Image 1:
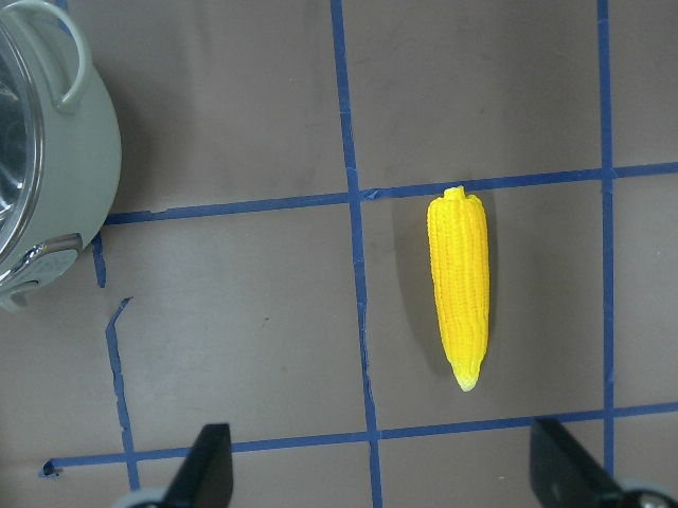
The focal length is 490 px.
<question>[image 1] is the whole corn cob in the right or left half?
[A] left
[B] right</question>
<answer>[B] right</answer>
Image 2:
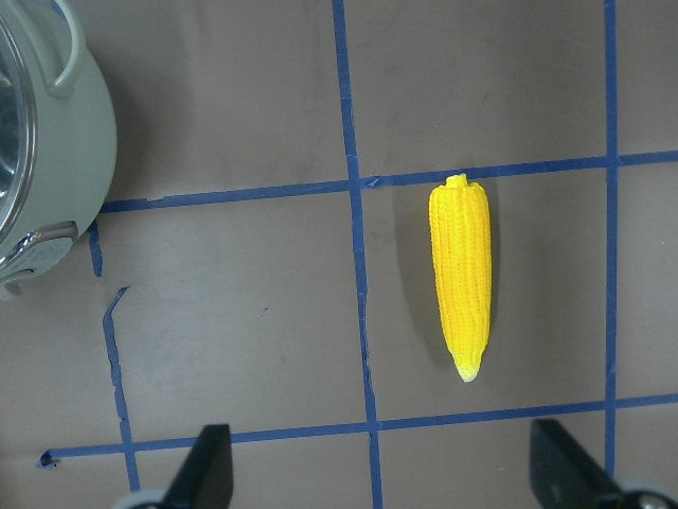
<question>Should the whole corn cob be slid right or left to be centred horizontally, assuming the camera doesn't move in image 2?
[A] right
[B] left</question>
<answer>[B] left</answer>
